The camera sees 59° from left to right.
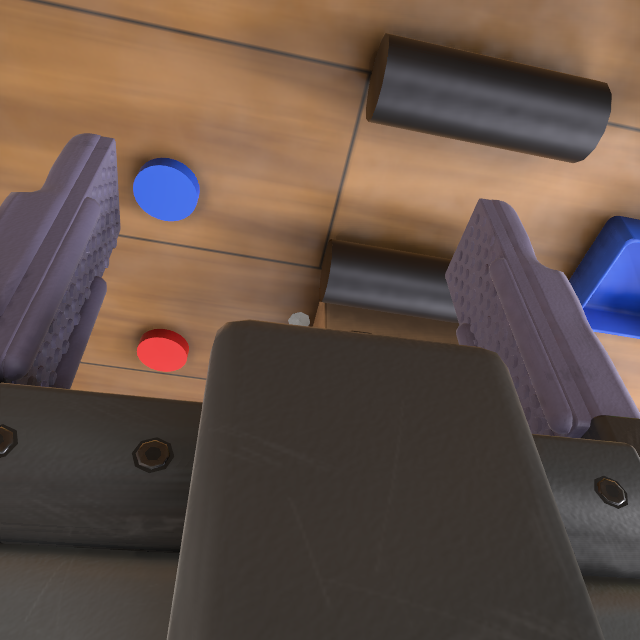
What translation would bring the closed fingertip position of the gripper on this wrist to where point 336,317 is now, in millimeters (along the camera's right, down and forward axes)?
(18, 28, 238)

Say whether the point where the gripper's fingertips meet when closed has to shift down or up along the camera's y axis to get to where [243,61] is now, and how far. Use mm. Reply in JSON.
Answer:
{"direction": "up", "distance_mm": 114}

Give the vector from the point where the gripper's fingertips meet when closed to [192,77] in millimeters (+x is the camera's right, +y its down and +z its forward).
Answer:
(-66, -107, 162)

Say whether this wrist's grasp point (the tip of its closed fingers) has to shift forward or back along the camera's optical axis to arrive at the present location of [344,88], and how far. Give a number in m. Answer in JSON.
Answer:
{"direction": "forward", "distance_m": 0.166}

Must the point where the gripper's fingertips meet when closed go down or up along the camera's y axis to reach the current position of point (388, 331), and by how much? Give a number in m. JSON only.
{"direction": "down", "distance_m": 0.037}

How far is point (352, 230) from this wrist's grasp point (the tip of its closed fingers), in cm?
23.5

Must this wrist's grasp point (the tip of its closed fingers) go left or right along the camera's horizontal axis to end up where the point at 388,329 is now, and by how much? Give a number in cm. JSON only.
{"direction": "right", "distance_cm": 5.4}

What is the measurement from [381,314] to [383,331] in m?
0.018

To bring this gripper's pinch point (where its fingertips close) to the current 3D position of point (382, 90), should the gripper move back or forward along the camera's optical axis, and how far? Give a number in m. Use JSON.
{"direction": "forward", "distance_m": 0.124}

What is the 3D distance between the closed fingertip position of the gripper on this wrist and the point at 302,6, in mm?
192

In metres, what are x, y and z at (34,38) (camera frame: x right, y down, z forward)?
(-0.154, -0.152, 0.304)

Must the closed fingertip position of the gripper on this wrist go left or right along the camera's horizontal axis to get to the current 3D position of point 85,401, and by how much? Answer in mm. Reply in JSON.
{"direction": "left", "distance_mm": 23}

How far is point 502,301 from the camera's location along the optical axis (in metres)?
0.126

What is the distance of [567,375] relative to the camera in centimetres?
10.8

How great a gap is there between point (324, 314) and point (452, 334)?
94 millimetres

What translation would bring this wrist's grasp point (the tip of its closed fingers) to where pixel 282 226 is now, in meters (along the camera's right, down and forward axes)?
(-0.019, -0.034, 0.229)

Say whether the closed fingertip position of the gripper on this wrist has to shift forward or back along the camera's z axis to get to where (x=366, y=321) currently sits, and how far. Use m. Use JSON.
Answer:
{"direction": "forward", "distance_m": 0.241}

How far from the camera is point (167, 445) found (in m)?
0.069

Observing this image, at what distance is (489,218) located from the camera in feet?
0.478
